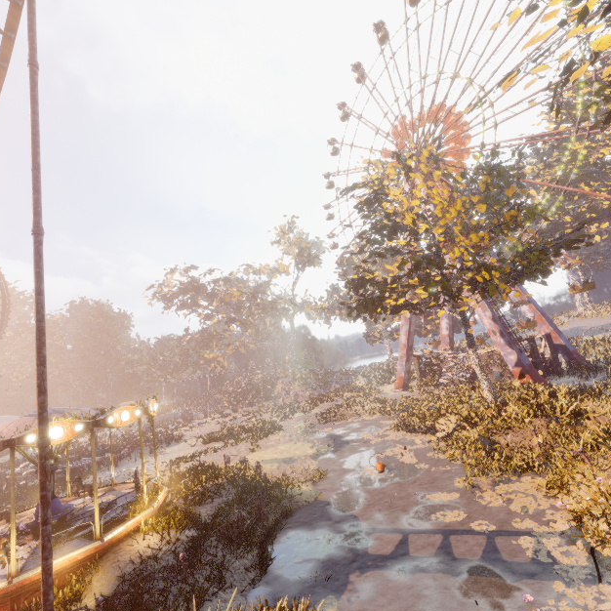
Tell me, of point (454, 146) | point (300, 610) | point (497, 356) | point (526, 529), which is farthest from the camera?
point (454, 146)

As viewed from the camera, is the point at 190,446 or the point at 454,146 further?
the point at 454,146

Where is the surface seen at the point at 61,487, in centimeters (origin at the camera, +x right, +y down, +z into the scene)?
(-1690, 1264, 2164)

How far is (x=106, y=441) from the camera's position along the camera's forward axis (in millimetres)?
39161

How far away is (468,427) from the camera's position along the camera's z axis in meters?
18.0

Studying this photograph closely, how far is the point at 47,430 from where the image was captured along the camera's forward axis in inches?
218

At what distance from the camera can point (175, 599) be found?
26.8 feet

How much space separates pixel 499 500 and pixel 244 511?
9.47 m

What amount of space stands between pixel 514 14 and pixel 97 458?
1468 inches

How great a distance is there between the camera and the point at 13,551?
8.43 meters

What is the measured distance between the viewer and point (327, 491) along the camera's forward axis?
48.0 feet

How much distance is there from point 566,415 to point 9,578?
21287 mm

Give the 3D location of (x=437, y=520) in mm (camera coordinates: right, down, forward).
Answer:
(4515, 7354, 10735)

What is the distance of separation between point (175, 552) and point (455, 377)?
99.0 ft

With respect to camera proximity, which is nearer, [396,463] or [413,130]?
[396,463]

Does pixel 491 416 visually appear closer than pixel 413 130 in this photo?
Yes

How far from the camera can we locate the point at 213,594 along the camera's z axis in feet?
27.9

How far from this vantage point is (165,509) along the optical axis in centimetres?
1316

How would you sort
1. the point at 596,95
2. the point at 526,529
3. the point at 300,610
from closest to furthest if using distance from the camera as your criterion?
1. the point at 300,610
2. the point at 526,529
3. the point at 596,95

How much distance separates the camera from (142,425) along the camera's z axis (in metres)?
50.7

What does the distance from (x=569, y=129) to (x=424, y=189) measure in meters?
13.1

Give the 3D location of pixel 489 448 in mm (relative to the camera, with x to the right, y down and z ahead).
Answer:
(9180, 7143, 15685)

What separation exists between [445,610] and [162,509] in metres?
11.3
